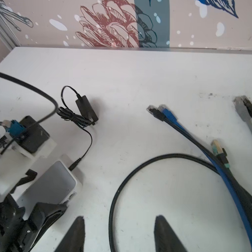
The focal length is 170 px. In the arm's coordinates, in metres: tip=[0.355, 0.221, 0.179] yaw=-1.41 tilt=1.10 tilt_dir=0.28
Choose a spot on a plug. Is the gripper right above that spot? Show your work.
Plug: at (74, 164)
Where the gripper would land: (145, 241)
Error right in the picture ≈ -0.122 m
Error up in the picture ≈ 0.115 m
Picture right, in the arm's axes = (cos(yaw), sin(yaw)) = (cos(-1.41), sin(-1.41)) = (0.160, -0.987)
Picture up, in the arm's axes = (-sin(yaw), cos(yaw)) = (0.987, 0.160)
Move = error right · picture right + error up · picture up = -0.122 · (0.160, -0.987) + 0.115 · (0.987, 0.160) = (0.094, 0.139) m
Target = tip + move = (0.355, 0.221) + (0.094, 0.139) = (0.449, 0.360) m
Distance to move = √(0.094² + 0.139²) = 0.168 m
Lined up (within 0.02 m)? 0.168 ≥ 0.02, so no
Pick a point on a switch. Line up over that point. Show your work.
Switch: at (53, 185)
Where the gripper would land: (145, 241)
Error right in the picture ≈ -0.147 m
Error up in the picture ≈ 0.075 m
Picture right, in the arm's axes = (cos(yaw), sin(yaw)) = (cos(-1.41), sin(-1.41)) = (0.160, -0.987)
Picture up, in the arm's axes = (-sin(yaw), cos(yaw)) = (0.987, 0.160)
Move = error right · picture right + error up · picture up = -0.147 · (0.160, -0.987) + 0.075 · (0.987, 0.160) = (0.051, 0.157) m
Target = tip + move = (0.355, 0.221) + (0.051, 0.157) = (0.406, 0.378) m
Distance to move = √(0.051² + 0.157²) = 0.165 m
Lined up to begin with (within 0.02 m)? 0.165 ≥ 0.02, so no
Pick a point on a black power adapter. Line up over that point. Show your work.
Black power adapter: at (86, 107)
Where the gripper would land: (145, 241)
Error right in the picture ≈ -0.095 m
Error up in the picture ≈ 0.213 m
Picture right, in the arm's axes = (cos(yaw), sin(yaw)) = (cos(-1.41), sin(-1.41)) = (0.160, -0.987)
Picture up, in the arm's axes = (-sin(yaw), cos(yaw)) = (0.987, 0.160)
Move = error right · picture right + error up · picture up = -0.095 · (0.160, -0.987) + 0.213 · (0.987, 0.160) = (0.195, 0.128) m
Target = tip + move = (0.355, 0.221) + (0.195, 0.128) = (0.550, 0.349) m
Distance to move = √(0.195² + 0.128²) = 0.233 m
Lined up to begin with (within 0.02 m)? 0.233 ≥ 0.02, so no
